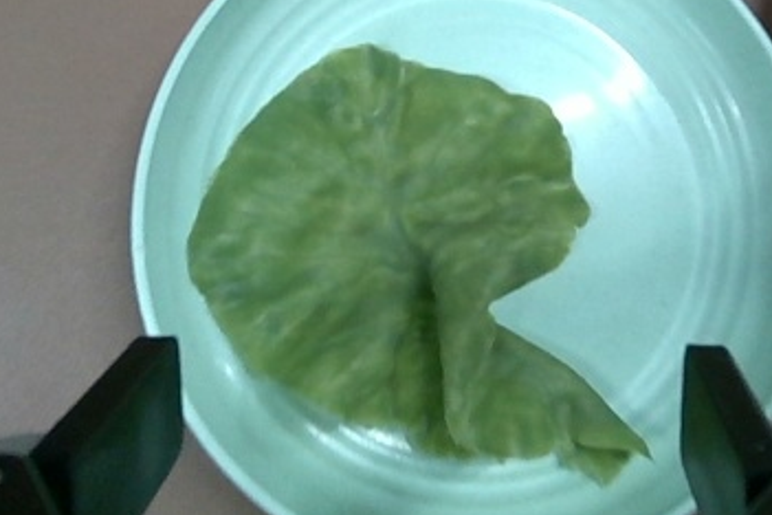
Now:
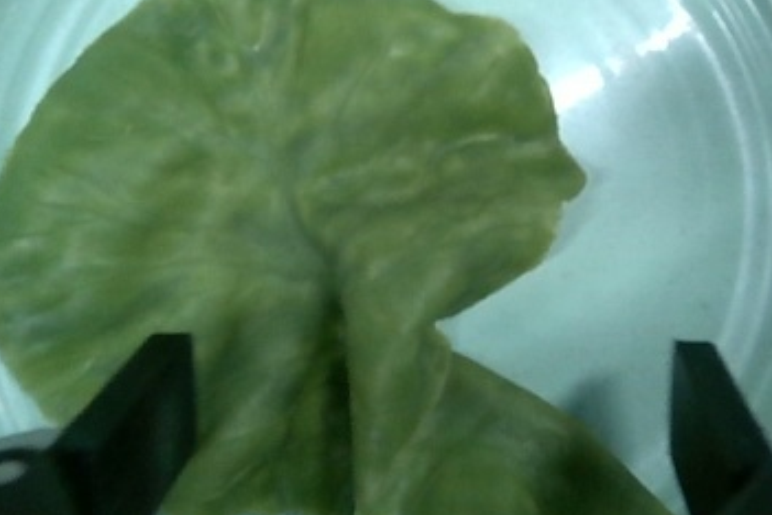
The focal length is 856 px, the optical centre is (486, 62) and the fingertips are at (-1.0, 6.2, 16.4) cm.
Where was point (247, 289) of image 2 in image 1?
[367, 275]
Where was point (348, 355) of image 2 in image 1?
[439, 321]
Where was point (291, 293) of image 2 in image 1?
[396, 279]
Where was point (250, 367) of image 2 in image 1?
[368, 326]
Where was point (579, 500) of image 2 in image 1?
[577, 417]
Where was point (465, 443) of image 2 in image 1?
[506, 380]
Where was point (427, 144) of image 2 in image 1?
[487, 182]
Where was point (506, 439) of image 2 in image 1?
[532, 378]
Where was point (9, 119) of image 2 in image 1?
[214, 153]
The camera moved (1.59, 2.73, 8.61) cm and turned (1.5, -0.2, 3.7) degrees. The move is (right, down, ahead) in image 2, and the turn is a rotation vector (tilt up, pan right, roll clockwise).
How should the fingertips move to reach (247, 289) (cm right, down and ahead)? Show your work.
Match in image 1: (367, 275)
Lens distortion: small
With the camera's turn undone = (367, 275) rotated by (-1.5, 0.2, -3.7) degrees = (384, 306)
Parallax in x = 384 - 247 = 137 px
Pixels from centre = 384 - 486 = -102 px
Depth = (focal length * move right - pixels from centre * move ahead) / parallax = (856 * 1.59 - (-102) * 8.61) / 137 = (1361.04 - (-878.22)) / 137 = 2239.26 / 137 = 16.3 cm
Right of the camera = (x - centre x) * depth / focal length = (247 - 486) * 16.3 / 856 = -4.6 cm
Down from the camera = (y - centre y) * depth / focal length = (289 - 62) * 16.3 / 856 = 4.3 cm
From the fingertips = (right, down, depth) - fingertips = (-4.6, 4.3, 16.3) - (-1.0, 6.2, 16.4) = (-3.6, -1.9, -0.1) cm
Would the fingertips close on that exact spot? no
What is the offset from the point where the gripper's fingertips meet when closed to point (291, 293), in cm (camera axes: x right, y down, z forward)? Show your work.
Match in image 1: (396, 279)
Lens distortion: small
With the camera's turn undone = (396, 279) rotated by (-1.5, 0.2, -3.7) degrees = (413, 308)
Parallax in x = 413 - 291 = 122 px
Pixels from centre = 413 - 486 = -73 px
Depth = (focal length * move right - pixels from centre * move ahead) / parallax = (856 * 1.59 - (-73) * 8.61) / 122 = (1361.04 - (-628.53)) / 122 = 1989.57 / 122 = 16.3 cm
Right of the camera = (x - centre x) * depth / focal length = (291 - 486) * 16.3 / 856 = -3.7 cm
Down from the camera = (y - centre y) * depth / focal length = (293 - 62) * 16.3 / 856 = 4.4 cm
From the fingertips = (right, down, depth) - fingertips = (-3.7, 4.4, 16.3) - (-1.0, 6.2, 16.4) = (-2.7, -1.8, -0.1) cm
Would the fingertips close on that exact spot? no
